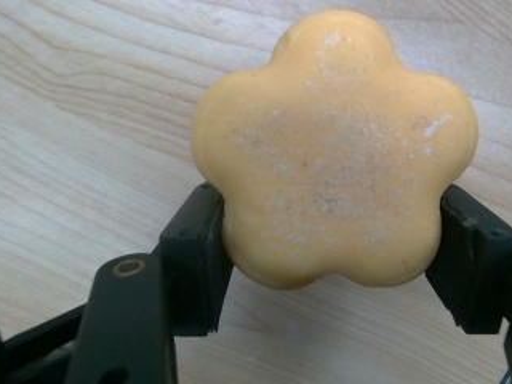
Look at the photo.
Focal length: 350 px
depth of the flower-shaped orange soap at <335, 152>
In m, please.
Around 0.07 m
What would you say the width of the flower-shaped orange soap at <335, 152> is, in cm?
Around 6 cm
